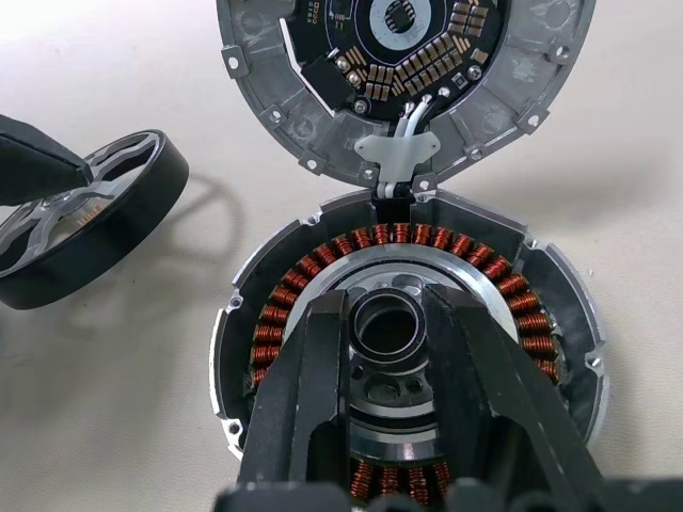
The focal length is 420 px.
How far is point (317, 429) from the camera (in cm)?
6.0
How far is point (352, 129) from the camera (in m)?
0.118
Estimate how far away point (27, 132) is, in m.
0.105
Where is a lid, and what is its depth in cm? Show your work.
Pixel: (328, 72)
Endpoints: (242, 93), (556, 93)
Apparent size = 556 - 242 = 314 px
Physical size ≈ 8.2 cm
Depth = focal length * physical size / apparent size = 420 * 8.2 / 314 = 11.0 cm
